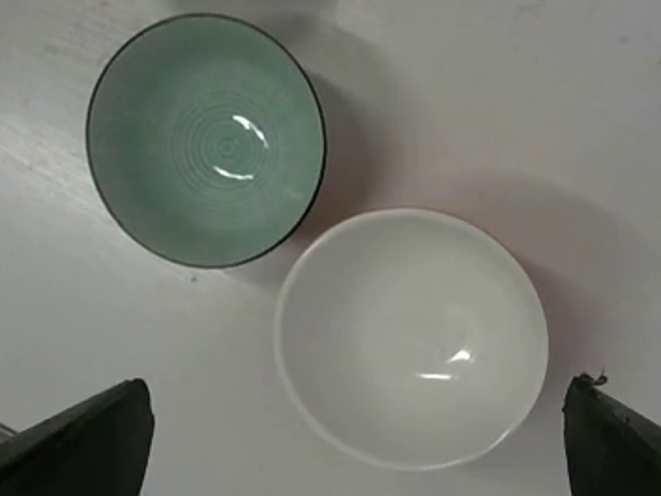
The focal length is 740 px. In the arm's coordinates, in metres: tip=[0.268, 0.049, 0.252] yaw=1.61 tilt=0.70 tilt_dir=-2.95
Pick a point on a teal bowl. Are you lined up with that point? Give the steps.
Teal bowl: at (206, 139)
Where the gripper would land if lowered vertically: (432, 266)
Offset right in the image ≈ -0.114 m
Offset up in the image ≈ 0.061 m
Image right, in the arm's axes = (cos(yaw), sin(yaw)) = (cos(1.61), sin(1.61)) = (-0.039, 0.999)
Image up, in the arm's axes = (-sin(yaw), cos(yaw)) = (-0.999, -0.039)
Move = offset right × image right + offset up × image up = -0.114 × (-0.039, 0.999) + 0.061 × (-0.999, -0.039) = (-0.056, -0.116) m
Goal = tip + move = (0.268, 0.049) + (-0.056, -0.116) = (0.212, -0.067) m
Length of the move = √((-0.056)² + (-0.116)²) = 0.129 m
Lined up (within 0.02 m)? 0.129 ≥ 0.02, so no
